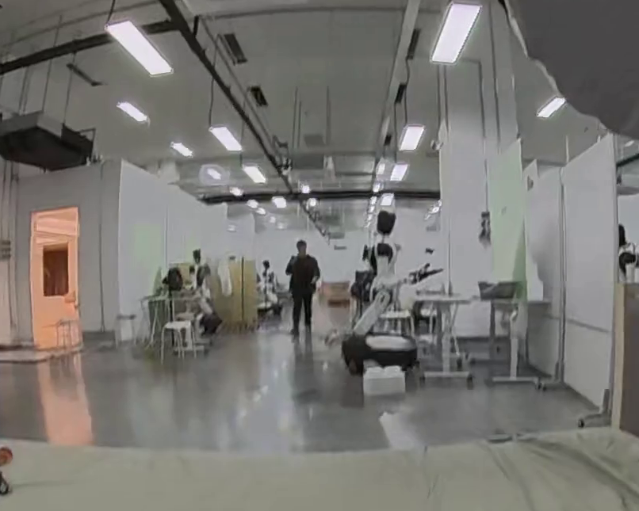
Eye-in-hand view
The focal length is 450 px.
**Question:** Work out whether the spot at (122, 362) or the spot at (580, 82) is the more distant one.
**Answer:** The spot at (122, 362)

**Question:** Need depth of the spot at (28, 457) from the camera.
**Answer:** 3.0 feet

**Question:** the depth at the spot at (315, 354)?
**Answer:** 16.9 feet

